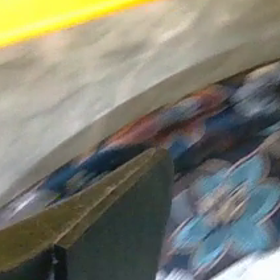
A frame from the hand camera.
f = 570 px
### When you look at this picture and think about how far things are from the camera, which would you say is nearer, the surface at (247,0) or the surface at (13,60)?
surface at (247,0)

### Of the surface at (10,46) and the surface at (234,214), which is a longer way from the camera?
surface at (10,46)

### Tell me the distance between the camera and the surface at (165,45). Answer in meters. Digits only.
0.195

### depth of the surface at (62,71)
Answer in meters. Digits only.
0.210

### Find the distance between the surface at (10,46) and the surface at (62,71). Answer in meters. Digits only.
0.021

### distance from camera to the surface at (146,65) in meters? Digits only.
0.199

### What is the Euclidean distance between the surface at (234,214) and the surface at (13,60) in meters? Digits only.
0.095

